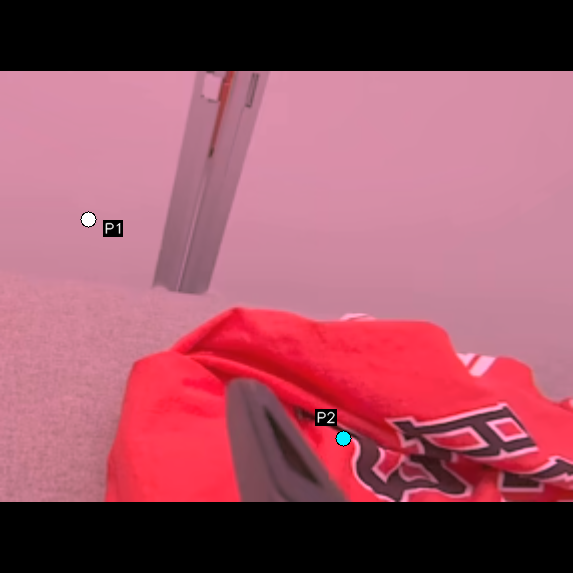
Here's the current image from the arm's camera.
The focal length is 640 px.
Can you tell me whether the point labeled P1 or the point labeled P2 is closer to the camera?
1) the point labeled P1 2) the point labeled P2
2) the point labeled P2
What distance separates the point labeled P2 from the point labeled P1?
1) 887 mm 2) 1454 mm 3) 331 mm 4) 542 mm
4) 542 mm
